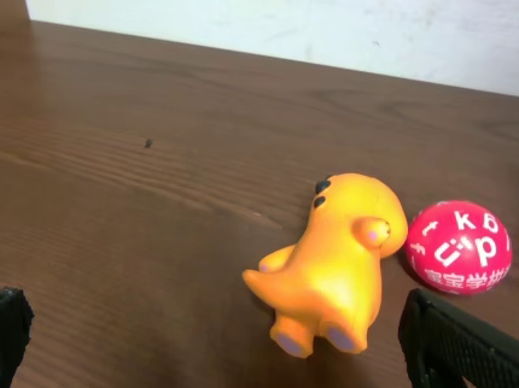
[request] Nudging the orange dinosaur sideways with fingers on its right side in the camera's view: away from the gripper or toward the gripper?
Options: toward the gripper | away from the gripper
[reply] toward the gripper
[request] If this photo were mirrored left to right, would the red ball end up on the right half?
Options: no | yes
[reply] no
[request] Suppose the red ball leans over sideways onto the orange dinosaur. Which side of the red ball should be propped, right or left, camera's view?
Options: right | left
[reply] left
